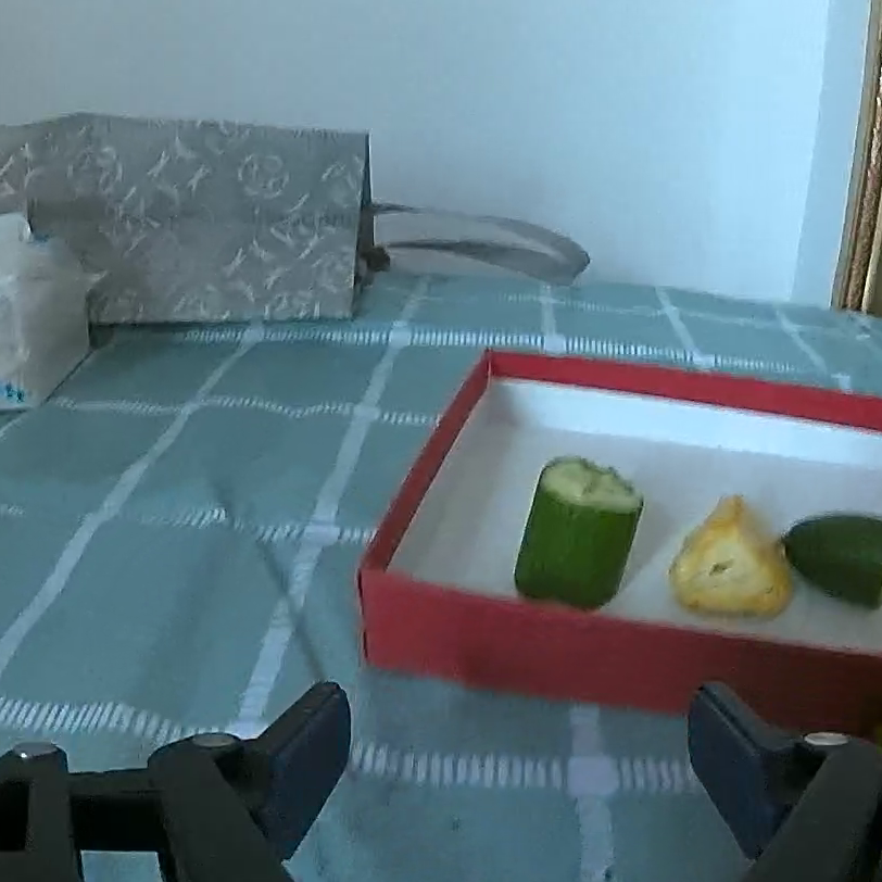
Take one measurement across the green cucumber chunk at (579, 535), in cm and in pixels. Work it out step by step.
Physical span ≈ 3.4 cm
Opposite edges: (527, 520), (631, 550)
Span in pixels = √((631 - 527)² + (550 - 520)²) = 108 px
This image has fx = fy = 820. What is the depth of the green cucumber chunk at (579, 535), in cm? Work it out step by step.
Distance from the camera = focal length × physical span / span in pixels = 820 × 3.4 / 108 = 25.8 cm
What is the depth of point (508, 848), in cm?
17.8
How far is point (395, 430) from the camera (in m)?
0.366
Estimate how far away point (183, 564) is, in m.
0.261
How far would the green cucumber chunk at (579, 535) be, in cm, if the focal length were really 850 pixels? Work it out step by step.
Distance from the camera = focal length × physical span / span in pixels = 850 × 3.4 / 108 = 26.8 cm
